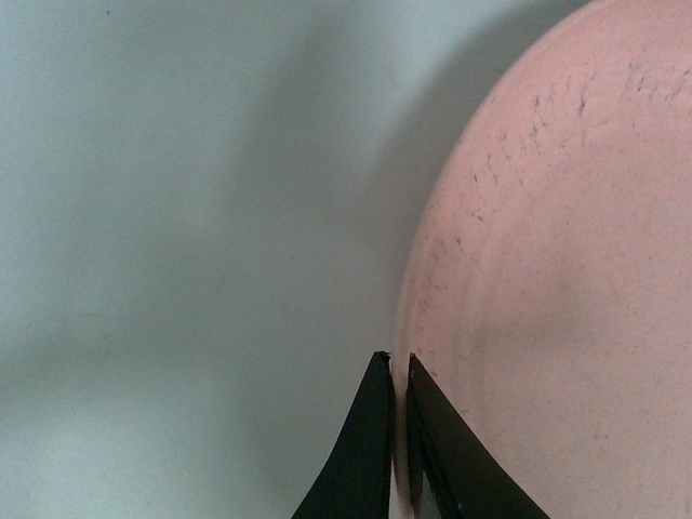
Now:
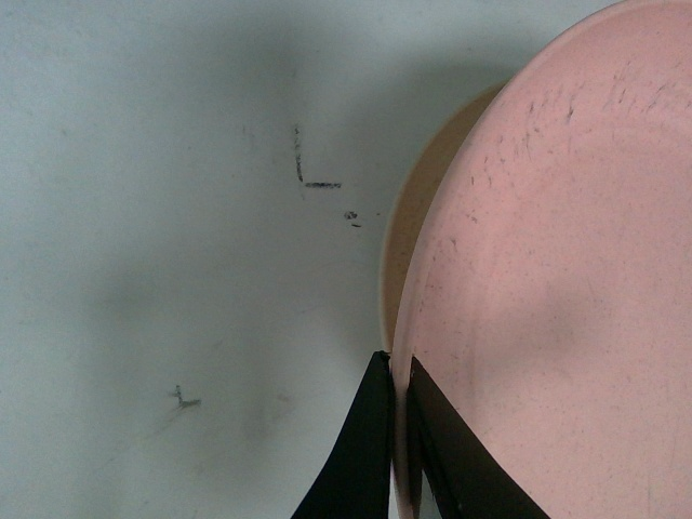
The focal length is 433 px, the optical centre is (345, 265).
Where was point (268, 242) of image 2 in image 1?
out of view
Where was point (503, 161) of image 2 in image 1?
moved
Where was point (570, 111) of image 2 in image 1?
moved
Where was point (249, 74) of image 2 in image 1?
out of view
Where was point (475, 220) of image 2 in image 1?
moved
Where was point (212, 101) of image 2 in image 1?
out of view
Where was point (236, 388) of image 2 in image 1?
out of view
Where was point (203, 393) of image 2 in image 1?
out of view
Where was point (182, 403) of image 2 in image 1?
out of view
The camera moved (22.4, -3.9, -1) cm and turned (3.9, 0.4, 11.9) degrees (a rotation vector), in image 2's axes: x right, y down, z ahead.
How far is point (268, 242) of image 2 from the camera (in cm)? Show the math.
Same point in image 1: out of view, so can't triangulate
Depth by eye ~ 18.7 cm
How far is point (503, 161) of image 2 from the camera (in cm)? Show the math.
Same point in image 1: it moved, so can't triangulate
Depth by eye ~ 12.4 cm
